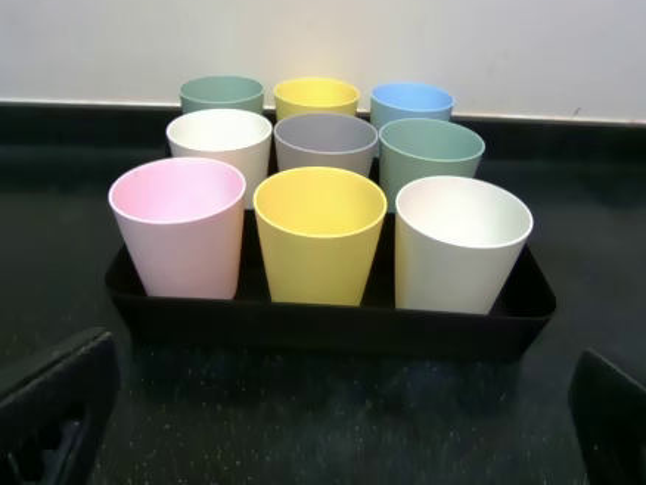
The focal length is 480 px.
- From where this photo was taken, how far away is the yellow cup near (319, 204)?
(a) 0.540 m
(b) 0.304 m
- b
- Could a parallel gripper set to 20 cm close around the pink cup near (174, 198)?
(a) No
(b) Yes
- b
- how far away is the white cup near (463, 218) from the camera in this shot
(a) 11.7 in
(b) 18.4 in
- a
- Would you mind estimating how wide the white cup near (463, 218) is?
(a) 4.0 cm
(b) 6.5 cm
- b
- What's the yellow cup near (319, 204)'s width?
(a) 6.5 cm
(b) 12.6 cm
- a
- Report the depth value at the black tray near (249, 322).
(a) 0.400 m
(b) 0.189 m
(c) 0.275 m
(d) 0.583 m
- c
